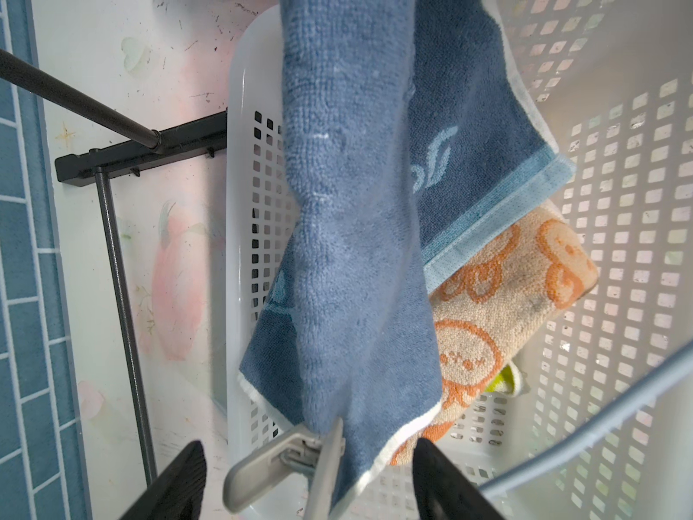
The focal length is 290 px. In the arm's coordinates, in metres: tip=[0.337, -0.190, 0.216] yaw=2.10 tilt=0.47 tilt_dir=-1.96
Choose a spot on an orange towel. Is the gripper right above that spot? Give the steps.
Orange towel: at (487, 315)
Going straight down, the gripper lands at: (370, 312)
Offset right in the picture: about 0.081 m
Offset up in the picture: about 0.019 m
Picture right, in the arm's axes = (cos(yaw), sin(yaw)) = (cos(2.10), sin(2.10)) = (-0.505, 0.863)
Picture up, in the arm's axes = (-sin(yaw), cos(yaw)) = (-0.863, -0.505)
Move = offset right * picture right + offset up * picture up = 0.081 * (-0.505, 0.863) + 0.019 * (-0.863, -0.505) = (-0.057, 0.060) m
Target = tip + move = (0.337, -0.190) + (-0.057, 0.060) = (0.280, -0.130) m
Length of the move = sqrt((-0.057)^2 + 0.060^2) = 0.083 m
Lined up (within 0.02 m)? 0.083 >= 0.02, so no
